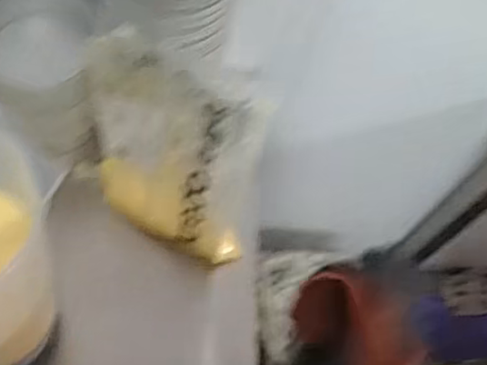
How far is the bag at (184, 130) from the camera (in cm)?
67.7
